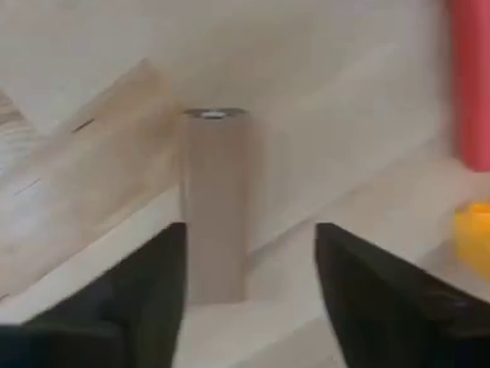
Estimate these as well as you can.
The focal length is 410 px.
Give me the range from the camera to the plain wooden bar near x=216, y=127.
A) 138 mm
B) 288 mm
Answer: A)
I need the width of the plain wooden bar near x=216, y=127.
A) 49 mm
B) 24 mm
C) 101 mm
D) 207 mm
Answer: B)
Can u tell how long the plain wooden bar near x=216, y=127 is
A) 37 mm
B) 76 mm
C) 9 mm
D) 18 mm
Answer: B)
